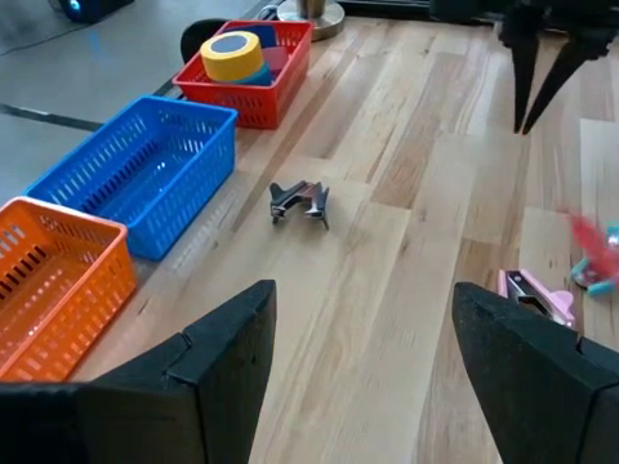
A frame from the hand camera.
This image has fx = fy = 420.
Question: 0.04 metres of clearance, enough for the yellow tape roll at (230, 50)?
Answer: No

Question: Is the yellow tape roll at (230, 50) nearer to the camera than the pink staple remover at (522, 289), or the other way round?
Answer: pink staple remover

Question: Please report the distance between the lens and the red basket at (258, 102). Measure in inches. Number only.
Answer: 17

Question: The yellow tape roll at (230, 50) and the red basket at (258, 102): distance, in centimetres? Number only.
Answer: 6

